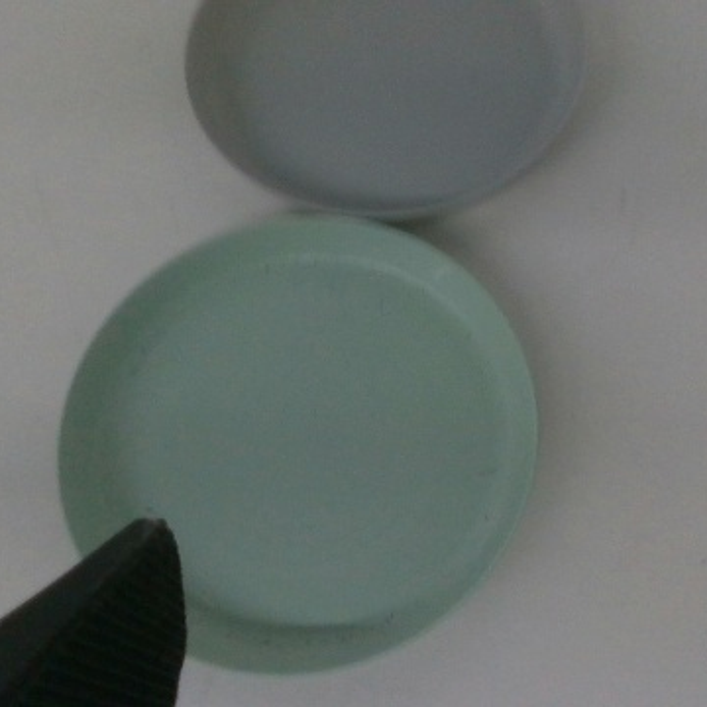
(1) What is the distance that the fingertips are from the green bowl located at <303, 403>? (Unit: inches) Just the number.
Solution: 10.1
